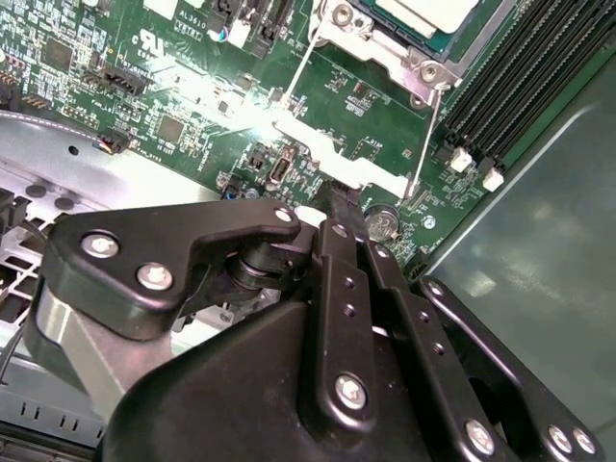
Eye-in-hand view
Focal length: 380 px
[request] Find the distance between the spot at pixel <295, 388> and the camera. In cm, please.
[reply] roughly 6.7 cm
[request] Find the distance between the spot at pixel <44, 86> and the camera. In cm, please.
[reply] roughly 18.5 cm
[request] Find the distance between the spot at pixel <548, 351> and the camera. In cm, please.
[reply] roughly 13.8 cm
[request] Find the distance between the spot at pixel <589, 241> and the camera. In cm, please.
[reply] roughly 14.3 cm
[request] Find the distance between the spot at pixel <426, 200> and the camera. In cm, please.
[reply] roughly 21.0 cm
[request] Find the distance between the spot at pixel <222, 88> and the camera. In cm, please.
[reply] roughly 18.3 cm
